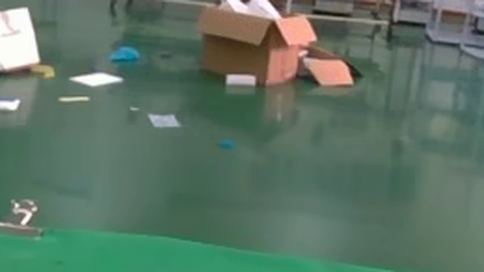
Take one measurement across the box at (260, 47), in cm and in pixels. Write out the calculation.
True size ≈ 55.3 cm
Edges: (203, 41), (299, 52)
Size in pixels = √((299 − 203)² + (52 − 41)²) = 97 px
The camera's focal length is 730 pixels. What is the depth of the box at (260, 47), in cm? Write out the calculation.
Distance from the camera = focal length × true size ÷ size in pixels = 730 × 55.3 ÷ 97 = 416.2 cm
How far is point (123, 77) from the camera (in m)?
4.11
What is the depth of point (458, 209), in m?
2.93
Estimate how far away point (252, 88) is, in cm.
419.8
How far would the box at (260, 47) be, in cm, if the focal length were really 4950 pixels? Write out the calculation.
Distance from the camera = focal length × true size ÷ size in pixels = 4950 × 55.3 ÷ 97 = 2822.0 cm
